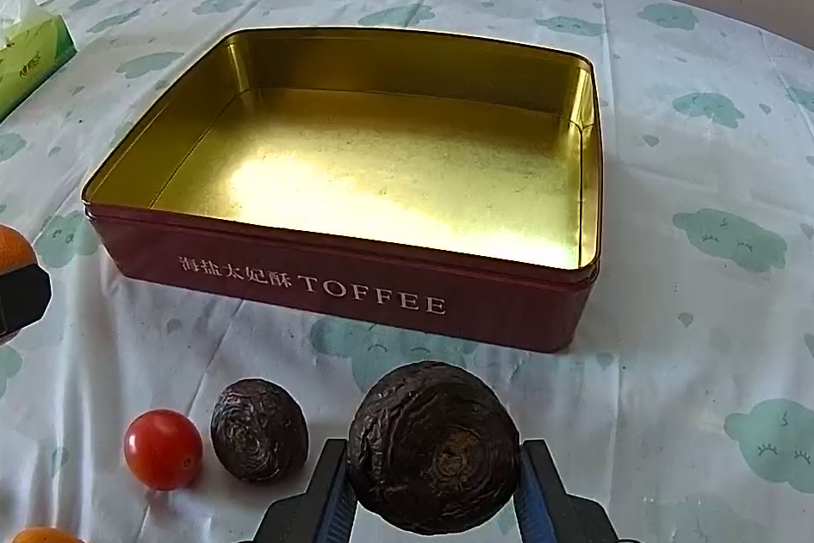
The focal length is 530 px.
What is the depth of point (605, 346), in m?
0.22
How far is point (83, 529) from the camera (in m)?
0.17
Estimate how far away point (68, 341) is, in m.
0.22
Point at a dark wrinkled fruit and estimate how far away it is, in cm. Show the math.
Pixel: (434, 440)
Endpoints: (430, 361), (435, 533)
Apparent size = √((435 − 430)² + (533 − 361)²) = 172 px
True size ≈ 3.7 cm
Distance from the camera = focal length × true size ÷ apparent size = 530 × 3.7 ÷ 172 = 11.4 cm
